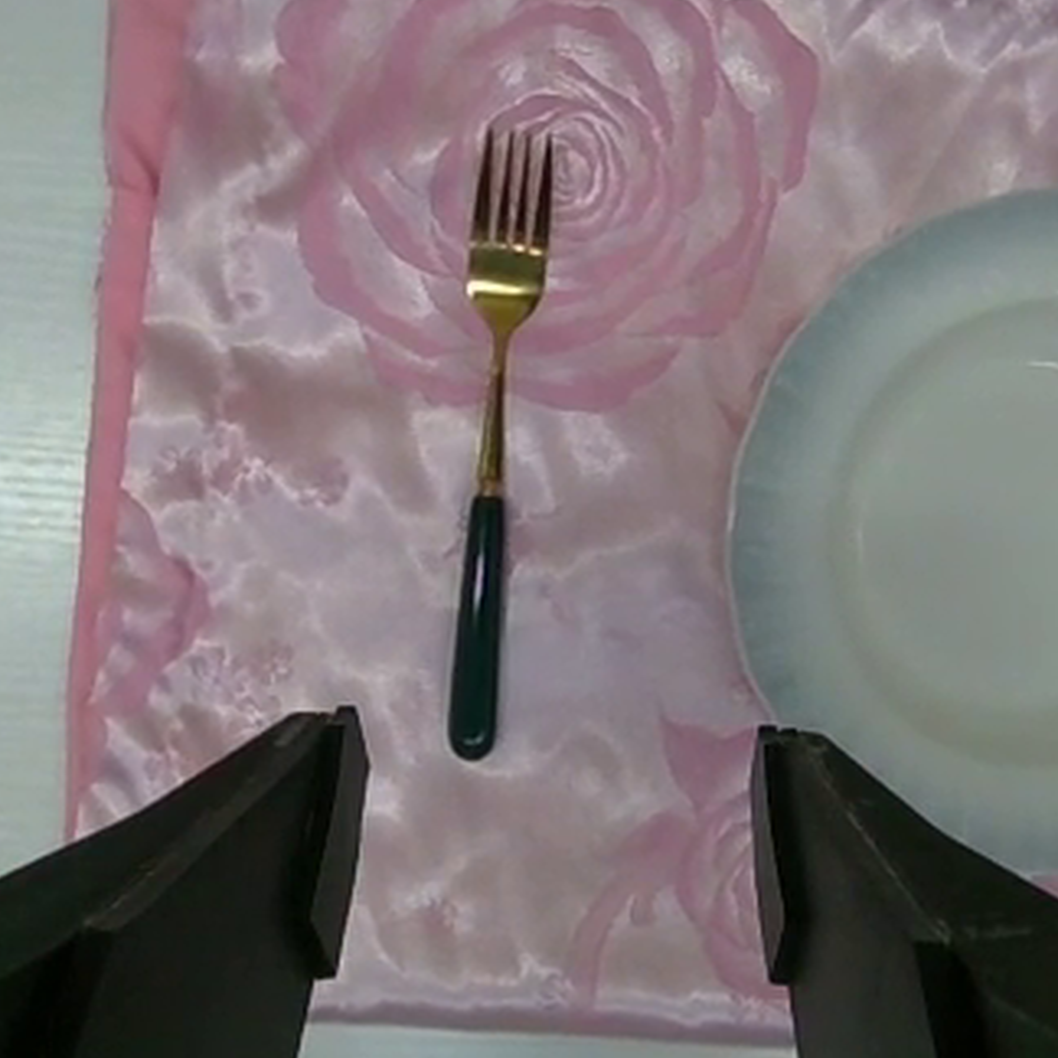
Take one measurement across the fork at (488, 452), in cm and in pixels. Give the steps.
Actual size ≈ 19.1 cm
Endpoints: (458, 755), (520, 134)
Size in pixels = √((520 − 458)² + (755 − 134)²) = 624 px
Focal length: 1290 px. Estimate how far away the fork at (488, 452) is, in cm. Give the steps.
Distance from the camera = focal length × actual size / size in pixels = 1290 × 19.1 / 624 = 39.5 cm
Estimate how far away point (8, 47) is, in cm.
37.0
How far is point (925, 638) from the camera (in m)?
0.422
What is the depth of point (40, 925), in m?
0.086
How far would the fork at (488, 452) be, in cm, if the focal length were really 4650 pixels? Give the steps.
Distance from the camera = focal length × actual size / size in pixels = 4650 × 19.1 / 624 = 142.3 cm
